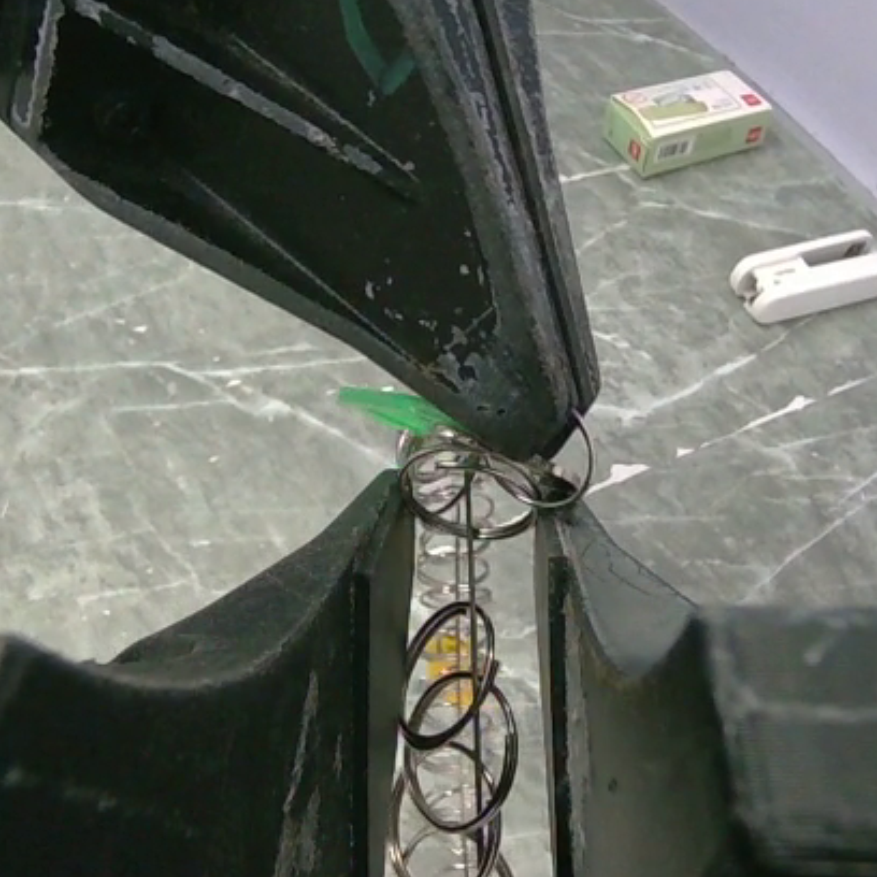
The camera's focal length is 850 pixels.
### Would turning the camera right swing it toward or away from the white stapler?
Toward.

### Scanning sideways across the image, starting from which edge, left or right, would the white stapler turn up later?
Left.

